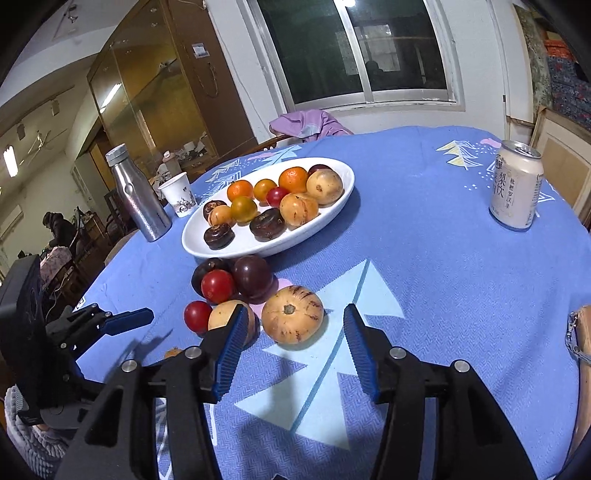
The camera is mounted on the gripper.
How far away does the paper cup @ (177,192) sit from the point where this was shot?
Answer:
About 42.1 cm
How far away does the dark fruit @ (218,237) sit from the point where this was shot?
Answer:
About 27.8 cm
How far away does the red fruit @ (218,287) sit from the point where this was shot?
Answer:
About 18.2 cm
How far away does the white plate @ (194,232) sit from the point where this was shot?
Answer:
About 31.9 cm
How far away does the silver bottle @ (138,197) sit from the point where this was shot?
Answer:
About 36.5 cm
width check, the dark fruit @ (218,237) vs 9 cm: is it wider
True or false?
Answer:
False
